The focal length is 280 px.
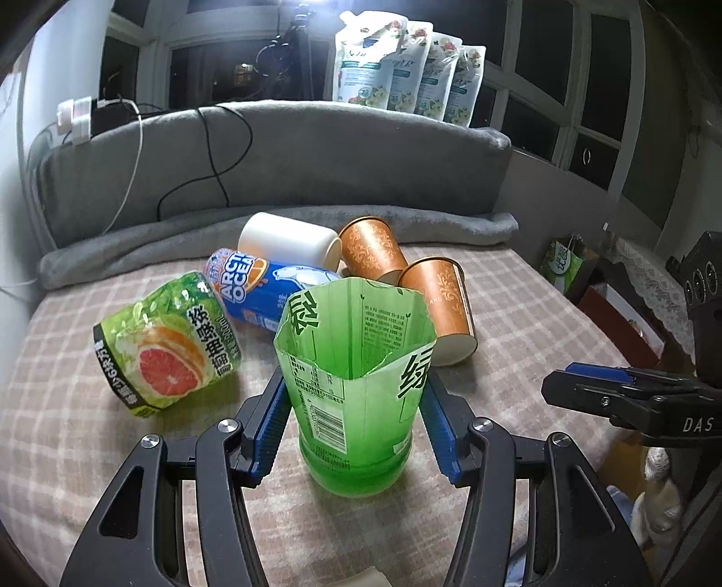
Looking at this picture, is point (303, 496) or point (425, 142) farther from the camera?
point (425, 142)

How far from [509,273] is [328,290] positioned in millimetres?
383

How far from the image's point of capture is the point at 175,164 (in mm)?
279

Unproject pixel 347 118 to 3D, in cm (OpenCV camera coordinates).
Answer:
(-1.1, -24.8, 32.0)

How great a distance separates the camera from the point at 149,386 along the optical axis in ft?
0.44

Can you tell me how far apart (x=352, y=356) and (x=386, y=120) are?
352 mm

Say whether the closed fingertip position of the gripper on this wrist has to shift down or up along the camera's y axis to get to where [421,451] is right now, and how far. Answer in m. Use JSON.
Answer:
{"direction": "down", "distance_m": 0.074}

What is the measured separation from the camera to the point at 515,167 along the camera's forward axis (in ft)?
1.47

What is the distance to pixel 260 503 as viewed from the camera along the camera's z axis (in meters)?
0.13

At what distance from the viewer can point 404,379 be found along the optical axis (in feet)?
0.28

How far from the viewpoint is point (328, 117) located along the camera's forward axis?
1.026 feet

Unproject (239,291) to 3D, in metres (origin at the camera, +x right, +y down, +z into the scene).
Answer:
(-0.097, -0.007, 0.218)

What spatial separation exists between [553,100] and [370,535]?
5.909 ft

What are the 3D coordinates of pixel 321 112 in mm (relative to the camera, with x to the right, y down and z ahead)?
(-45, -249, 307)

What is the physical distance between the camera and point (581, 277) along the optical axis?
58.3 cm

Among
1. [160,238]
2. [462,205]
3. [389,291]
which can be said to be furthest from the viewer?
[462,205]

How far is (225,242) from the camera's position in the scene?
33.2 centimetres

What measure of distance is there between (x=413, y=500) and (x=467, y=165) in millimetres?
483

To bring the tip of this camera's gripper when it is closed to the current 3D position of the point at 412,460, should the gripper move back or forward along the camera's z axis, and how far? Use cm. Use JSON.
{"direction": "forward", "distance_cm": 3.9}

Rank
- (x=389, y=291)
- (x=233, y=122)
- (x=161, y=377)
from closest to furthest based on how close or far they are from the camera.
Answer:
(x=389, y=291) < (x=161, y=377) < (x=233, y=122)

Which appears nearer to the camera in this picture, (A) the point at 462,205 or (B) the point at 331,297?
(B) the point at 331,297

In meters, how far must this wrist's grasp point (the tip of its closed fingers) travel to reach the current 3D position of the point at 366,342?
0.01

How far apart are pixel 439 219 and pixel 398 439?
1.223 feet

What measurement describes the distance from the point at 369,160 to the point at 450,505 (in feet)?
1.35

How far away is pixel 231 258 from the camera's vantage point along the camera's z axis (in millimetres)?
229

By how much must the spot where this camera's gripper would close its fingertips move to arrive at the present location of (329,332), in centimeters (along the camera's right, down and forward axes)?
(-1.2, -2.0, -0.6)

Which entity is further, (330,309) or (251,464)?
(330,309)
